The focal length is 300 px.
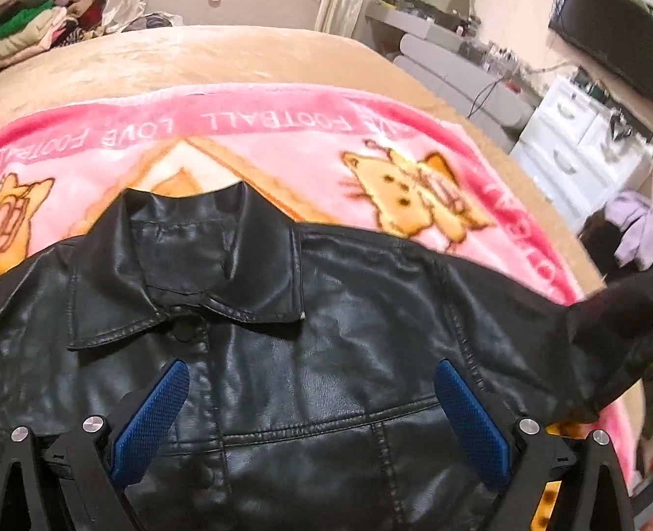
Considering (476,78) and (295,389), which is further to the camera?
(476,78)

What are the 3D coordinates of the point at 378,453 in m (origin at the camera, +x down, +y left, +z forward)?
(0.128, -0.038, 0.176)

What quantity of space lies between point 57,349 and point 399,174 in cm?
43.1

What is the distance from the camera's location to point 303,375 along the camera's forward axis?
201mm

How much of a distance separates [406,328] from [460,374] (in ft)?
0.448

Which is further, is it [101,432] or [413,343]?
[413,343]

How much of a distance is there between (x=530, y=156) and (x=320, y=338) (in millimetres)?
1445

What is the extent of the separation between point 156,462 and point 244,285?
14.0 centimetres

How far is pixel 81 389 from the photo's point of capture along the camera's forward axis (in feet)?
0.477

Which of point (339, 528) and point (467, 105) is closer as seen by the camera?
point (339, 528)

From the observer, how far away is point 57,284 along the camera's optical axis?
0.172 meters

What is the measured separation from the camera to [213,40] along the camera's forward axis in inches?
30.52

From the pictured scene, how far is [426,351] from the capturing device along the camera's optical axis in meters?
0.223

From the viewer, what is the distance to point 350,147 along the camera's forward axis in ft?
1.365

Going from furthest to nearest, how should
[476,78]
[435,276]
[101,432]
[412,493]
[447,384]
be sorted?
[476,78] > [435,276] > [412,493] > [447,384] > [101,432]

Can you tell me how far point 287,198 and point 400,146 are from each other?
0.249m

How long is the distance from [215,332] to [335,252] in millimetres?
122

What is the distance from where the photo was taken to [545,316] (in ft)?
0.871

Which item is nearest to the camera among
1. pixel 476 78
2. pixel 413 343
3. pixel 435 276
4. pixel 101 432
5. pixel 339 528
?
pixel 101 432

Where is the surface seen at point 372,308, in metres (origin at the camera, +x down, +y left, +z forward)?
(0.034, -0.037, 0.240)

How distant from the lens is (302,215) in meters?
0.309

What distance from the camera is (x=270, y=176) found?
336 mm

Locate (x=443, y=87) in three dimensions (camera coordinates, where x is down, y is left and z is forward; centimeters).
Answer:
(-105.4, -69.9, 147.4)
